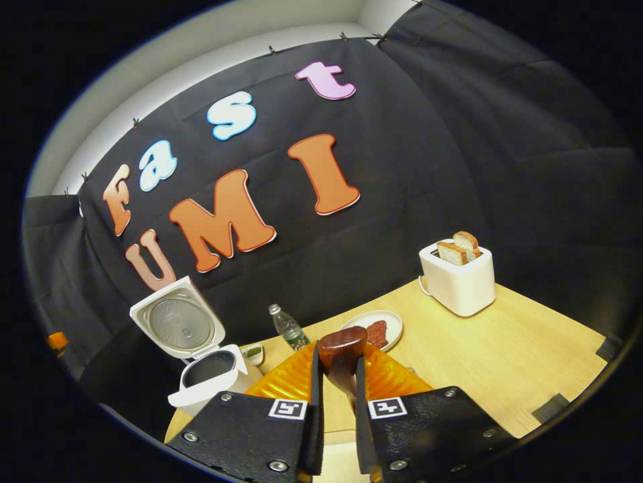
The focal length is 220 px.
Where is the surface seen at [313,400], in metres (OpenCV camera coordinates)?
(-0.005, 0.077, 0.069)

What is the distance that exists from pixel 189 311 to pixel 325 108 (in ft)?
2.84

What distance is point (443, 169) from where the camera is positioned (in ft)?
2.24

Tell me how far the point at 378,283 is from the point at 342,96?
82.7 cm

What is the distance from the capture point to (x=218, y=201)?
682 millimetres

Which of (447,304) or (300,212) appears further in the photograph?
(300,212)

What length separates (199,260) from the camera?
72.1cm

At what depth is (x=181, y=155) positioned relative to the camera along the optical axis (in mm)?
625

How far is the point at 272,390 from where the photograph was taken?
75mm

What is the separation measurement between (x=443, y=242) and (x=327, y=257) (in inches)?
15.39

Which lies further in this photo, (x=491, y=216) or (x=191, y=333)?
(x=491, y=216)

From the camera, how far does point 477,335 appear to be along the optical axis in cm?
32.8

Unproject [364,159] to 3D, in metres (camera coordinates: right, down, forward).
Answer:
(0.142, -0.321, 0.682)

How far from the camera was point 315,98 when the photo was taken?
25.13 inches

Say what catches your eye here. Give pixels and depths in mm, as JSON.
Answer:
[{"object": "bottle", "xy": [288, 329], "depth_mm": 520}]

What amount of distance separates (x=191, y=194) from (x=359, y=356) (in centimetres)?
79.7

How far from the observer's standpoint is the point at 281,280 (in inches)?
29.60
